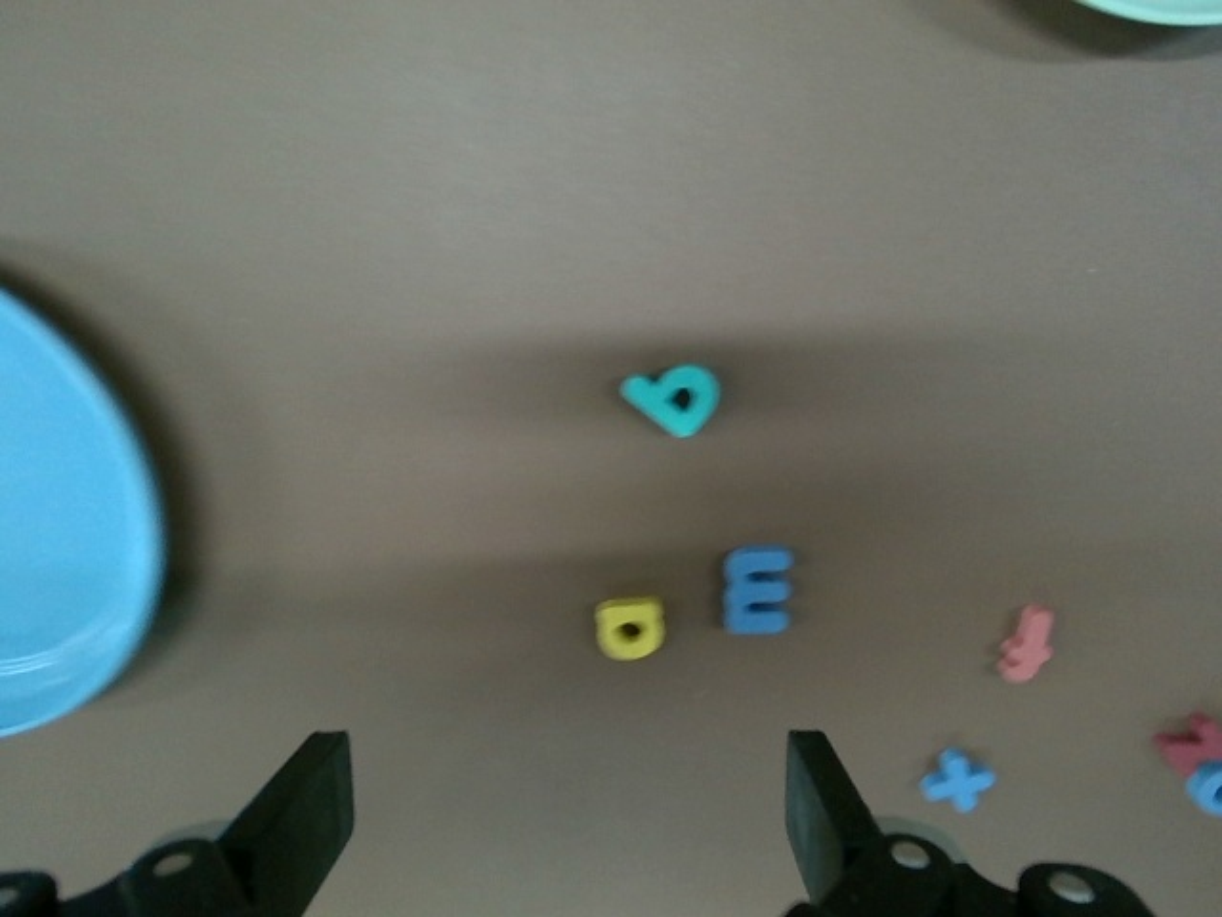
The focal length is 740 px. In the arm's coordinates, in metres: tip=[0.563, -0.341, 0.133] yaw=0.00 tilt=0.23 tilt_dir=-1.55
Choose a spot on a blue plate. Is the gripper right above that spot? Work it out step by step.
Blue plate: at (83, 533)
Spot straight below the gripper: (588, 513)
Gap right in the image ≈ -0.197 m
Gap up in the image ≈ 0.000 m
Image right, in the arm's axes = (cos(yaw), sin(yaw)) = (cos(0.00), sin(0.00)) = (1.000, 0.000)
Image up, in the arm's axes = (-sin(yaw), cos(yaw)) = (0.000, 1.000)
Move = gap right · image right + gap up · image up = -0.197 · (1.000, 0.000) + 0.000 · (0.000, 1.000) = (-0.197, 0.000) m
Goal = tip + move = (0.563, -0.341) + (-0.197, 0.000) = (0.366, -0.341) m
Distance to move = √((-0.197)² + 0.000²) = 0.197 m
Lined up (within 0.02 m)? 0.197 ≥ 0.02, so no
